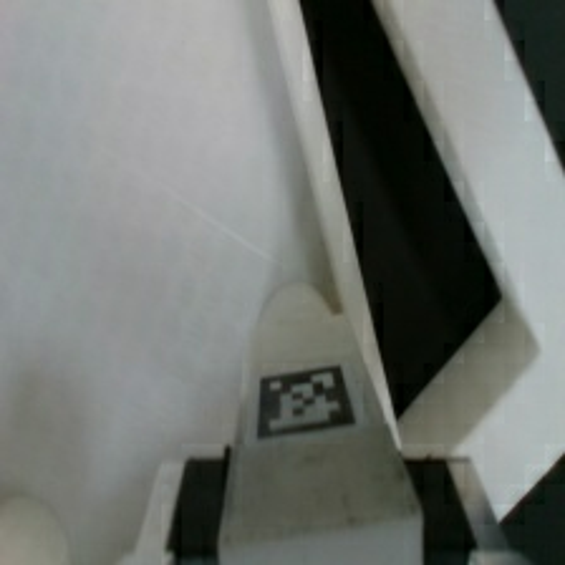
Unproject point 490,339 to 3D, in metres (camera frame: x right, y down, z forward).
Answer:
(0.067, 0.011, 0.132)

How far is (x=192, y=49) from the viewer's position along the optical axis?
13.9 cm

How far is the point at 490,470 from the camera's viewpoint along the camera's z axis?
122 mm

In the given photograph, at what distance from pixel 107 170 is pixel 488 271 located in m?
0.14

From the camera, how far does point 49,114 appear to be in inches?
5.83

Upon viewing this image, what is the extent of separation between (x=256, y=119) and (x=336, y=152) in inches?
1.14

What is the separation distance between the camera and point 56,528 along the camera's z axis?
15.5 cm

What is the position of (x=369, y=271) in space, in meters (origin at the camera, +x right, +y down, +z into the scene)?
(0.029, -0.001, 0.141)

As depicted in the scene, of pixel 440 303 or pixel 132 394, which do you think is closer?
pixel 440 303

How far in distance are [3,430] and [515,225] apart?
180mm

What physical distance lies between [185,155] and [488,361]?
111 mm

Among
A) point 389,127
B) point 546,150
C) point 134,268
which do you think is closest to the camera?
point 546,150

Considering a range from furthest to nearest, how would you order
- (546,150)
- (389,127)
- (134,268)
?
(134,268), (389,127), (546,150)

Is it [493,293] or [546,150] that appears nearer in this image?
[546,150]

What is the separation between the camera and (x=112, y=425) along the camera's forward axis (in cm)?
16.1

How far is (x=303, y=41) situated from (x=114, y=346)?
0.10 metres

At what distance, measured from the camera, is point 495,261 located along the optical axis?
115mm

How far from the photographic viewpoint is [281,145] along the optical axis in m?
0.14

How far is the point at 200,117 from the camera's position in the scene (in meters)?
0.14

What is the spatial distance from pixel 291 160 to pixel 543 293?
0.264 feet

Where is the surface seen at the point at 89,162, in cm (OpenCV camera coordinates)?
(-7.4, -2.4, 14.9)

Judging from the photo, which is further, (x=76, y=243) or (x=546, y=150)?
(x=76, y=243)

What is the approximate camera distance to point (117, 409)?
162 mm
